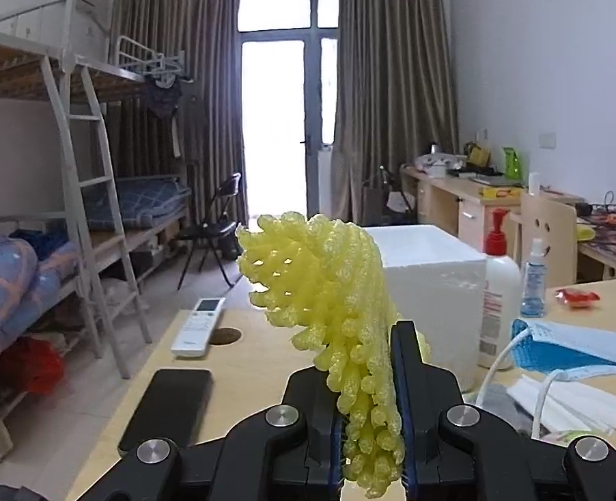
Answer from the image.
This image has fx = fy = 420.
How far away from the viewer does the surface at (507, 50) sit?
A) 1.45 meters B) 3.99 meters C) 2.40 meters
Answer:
C
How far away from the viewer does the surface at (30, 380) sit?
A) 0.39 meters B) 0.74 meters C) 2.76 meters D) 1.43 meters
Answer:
D
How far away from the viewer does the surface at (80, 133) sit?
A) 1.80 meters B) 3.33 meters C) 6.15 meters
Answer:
B
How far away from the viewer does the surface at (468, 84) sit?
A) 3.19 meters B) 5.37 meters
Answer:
A
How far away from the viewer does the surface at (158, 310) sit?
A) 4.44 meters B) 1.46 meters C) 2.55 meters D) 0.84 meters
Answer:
C
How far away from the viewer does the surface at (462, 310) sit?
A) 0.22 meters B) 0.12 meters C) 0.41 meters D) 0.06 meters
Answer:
C
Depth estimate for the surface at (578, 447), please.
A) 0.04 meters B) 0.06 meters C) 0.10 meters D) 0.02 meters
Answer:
B
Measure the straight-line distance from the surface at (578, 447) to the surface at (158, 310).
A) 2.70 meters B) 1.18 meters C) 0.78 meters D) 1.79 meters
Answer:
A
